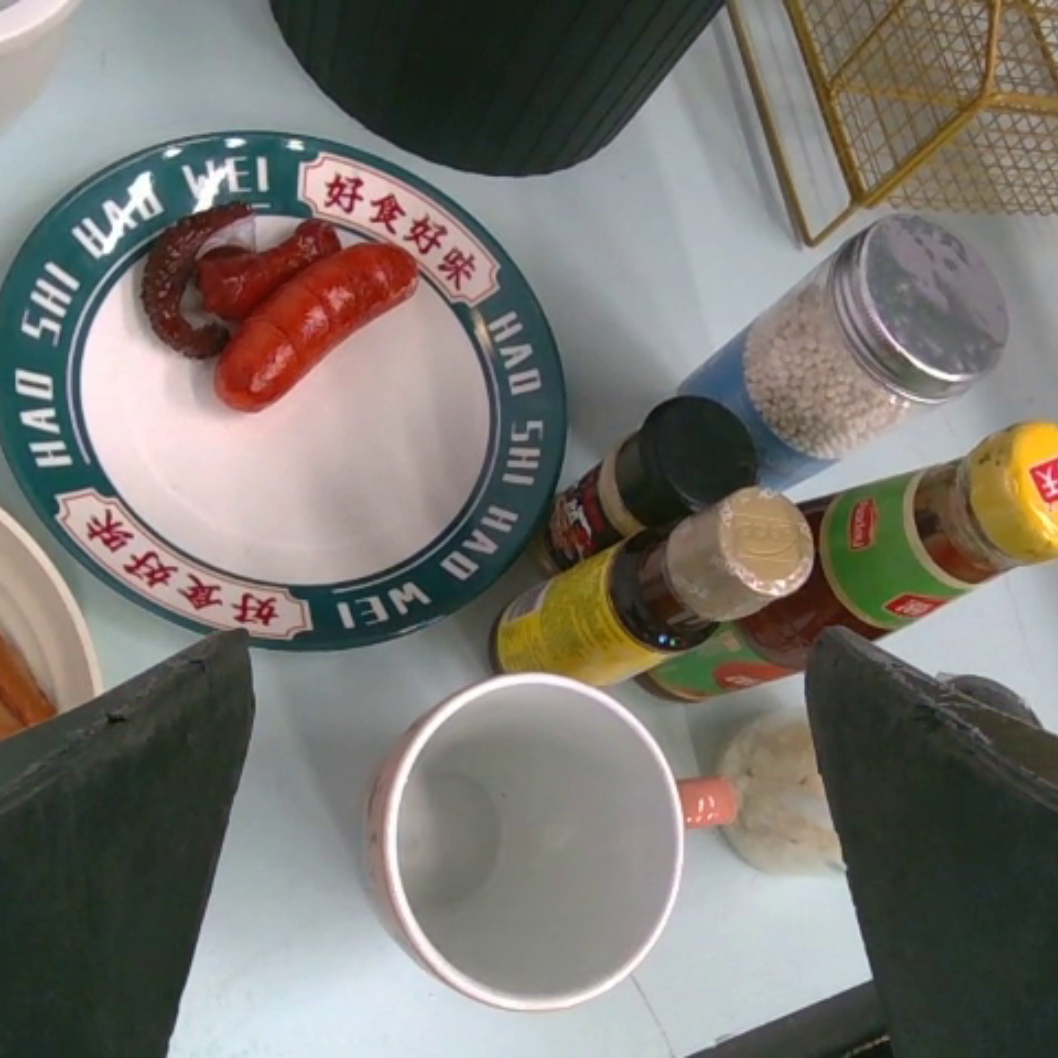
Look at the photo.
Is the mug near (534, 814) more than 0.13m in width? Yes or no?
No
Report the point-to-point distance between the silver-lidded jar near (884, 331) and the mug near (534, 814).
0.182m
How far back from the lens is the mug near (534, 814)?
0.303m
